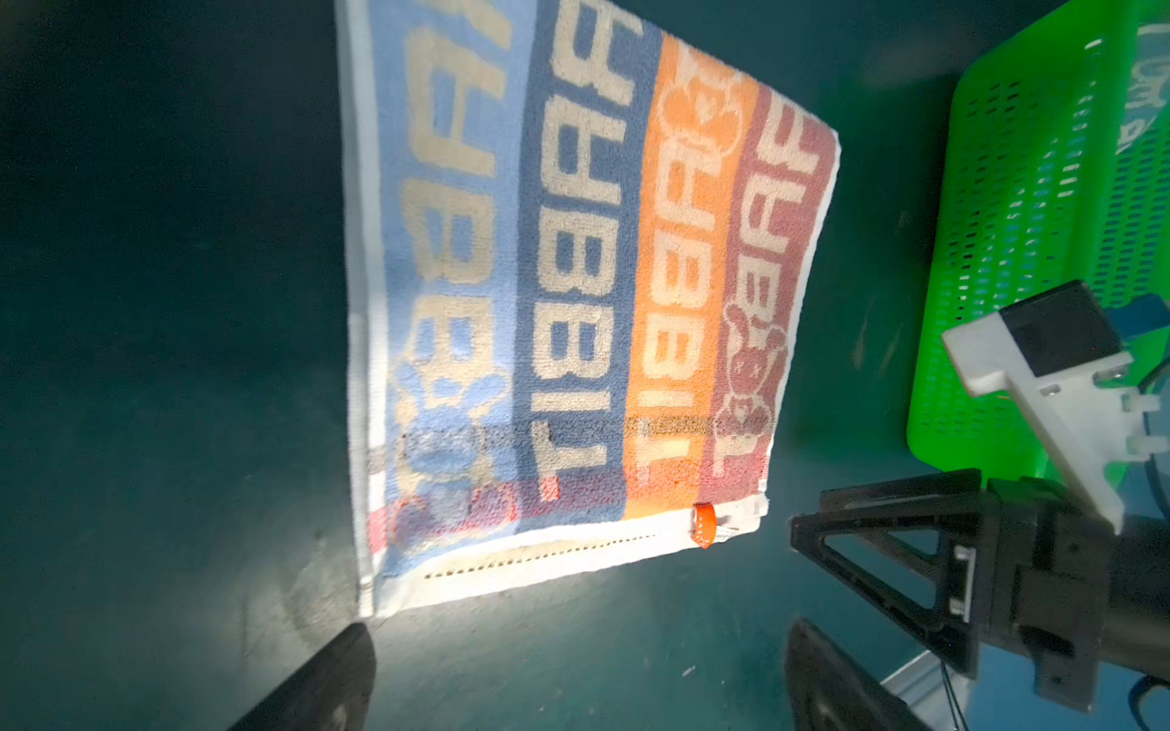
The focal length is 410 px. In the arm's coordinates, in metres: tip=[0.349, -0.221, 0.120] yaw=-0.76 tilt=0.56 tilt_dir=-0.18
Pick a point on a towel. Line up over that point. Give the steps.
Towel: at (591, 189)
Where the gripper would land: (469, 465)
Offset right in the image ≈ 0.059 m
Offset up in the image ≈ 0.114 m
Image right, in the arm's axes = (cos(yaw), sin(yaw)) = (cos(-0.76), sin(-0.76)) = (0.725, -0.689)
Image up, in the arm's axes = (-sin(yaw), cos(yaw)) = (0.689, 0.725)
Move = offset right × image right + offset up × image up = 0.059 × (0.725, -0.689) + 0.114 × (0.689, 0.725) = (0.121, 0.042) m
New position = tip + move = (0.349, -0.221) + (0.121, 0.042) = (0.470, -0.179) m
Length of the move = √(0.121² + 0.042²) = 0.128 m
Lined up before the move (within 0.02 m)? 0.128 ≥ 0.02, so no
